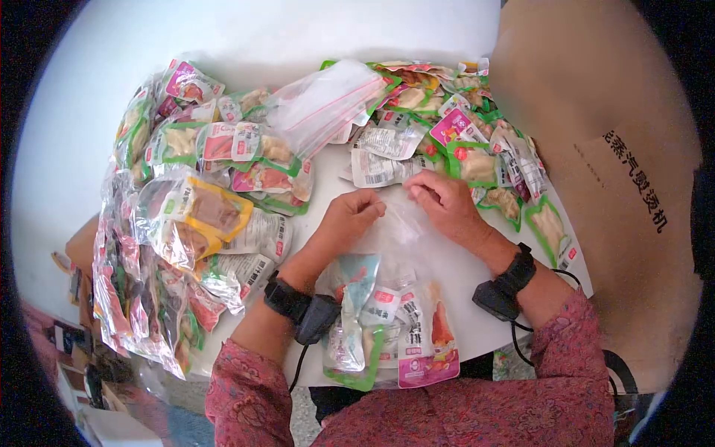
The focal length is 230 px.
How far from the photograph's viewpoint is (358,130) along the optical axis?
417 millimetres

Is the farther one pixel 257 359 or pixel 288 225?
pixel 288 225

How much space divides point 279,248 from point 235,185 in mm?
125

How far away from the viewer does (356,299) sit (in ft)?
0.870

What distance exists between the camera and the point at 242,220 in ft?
0.951

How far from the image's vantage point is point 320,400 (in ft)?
1.260

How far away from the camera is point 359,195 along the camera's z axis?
0.982 ft

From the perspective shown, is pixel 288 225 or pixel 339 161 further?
pixel 339 161

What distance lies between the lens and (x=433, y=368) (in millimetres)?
226

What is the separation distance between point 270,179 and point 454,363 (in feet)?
1.214

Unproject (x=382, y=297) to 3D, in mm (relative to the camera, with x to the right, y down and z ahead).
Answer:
(26, 92, 276)

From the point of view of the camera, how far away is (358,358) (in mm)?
228

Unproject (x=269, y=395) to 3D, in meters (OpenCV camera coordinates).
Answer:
(-0.110, 0.208, 0.201)

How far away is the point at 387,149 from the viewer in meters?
0.377

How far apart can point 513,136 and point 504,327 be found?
340mm

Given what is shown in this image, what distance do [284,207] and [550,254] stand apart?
1.488 feet

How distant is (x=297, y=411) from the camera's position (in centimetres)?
79.9

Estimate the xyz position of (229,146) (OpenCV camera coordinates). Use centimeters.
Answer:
(-20.6, -12.0, 30.1)

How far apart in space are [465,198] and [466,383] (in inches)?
11.20

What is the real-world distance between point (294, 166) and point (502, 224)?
0.347m
